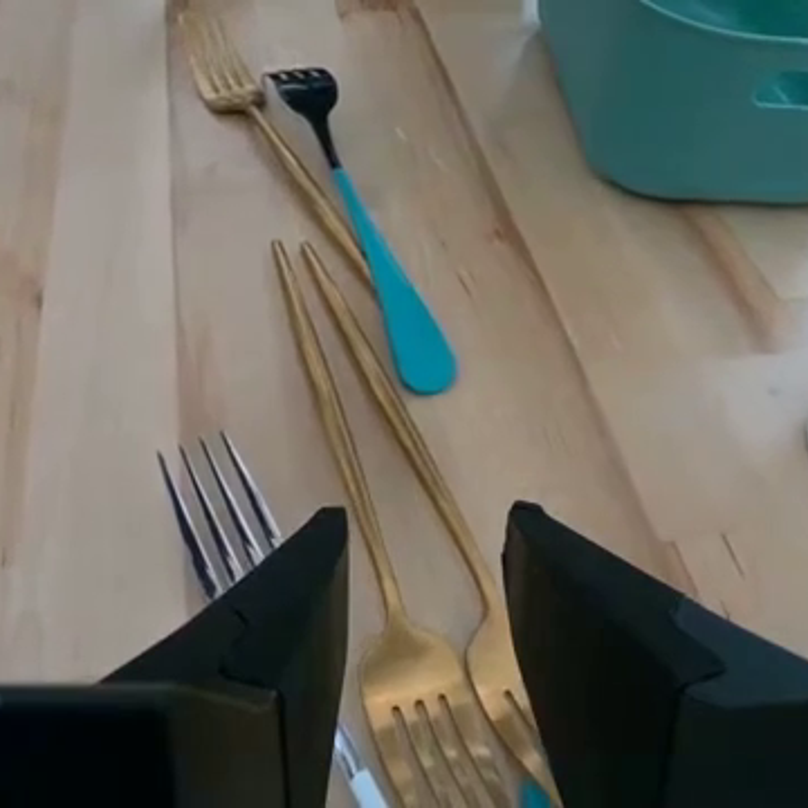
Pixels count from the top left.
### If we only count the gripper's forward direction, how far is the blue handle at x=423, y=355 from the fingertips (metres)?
0.145 m.

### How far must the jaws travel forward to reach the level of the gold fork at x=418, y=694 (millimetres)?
51 mm.

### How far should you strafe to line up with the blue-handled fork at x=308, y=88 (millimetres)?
Left 36 mm.

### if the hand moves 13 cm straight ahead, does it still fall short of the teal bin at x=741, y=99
Yep.

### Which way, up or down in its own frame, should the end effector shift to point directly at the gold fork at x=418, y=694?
Down.

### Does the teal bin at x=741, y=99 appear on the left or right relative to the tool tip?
Right.

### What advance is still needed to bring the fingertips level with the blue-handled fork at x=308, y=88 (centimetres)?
24.9 cm.

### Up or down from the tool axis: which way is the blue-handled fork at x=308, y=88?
Up.

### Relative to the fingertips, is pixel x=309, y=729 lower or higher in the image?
Lower.

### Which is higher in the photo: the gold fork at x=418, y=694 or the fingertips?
The fingertips.

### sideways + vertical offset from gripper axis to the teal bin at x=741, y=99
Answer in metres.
Right 0.126 m / up 0.069 m.

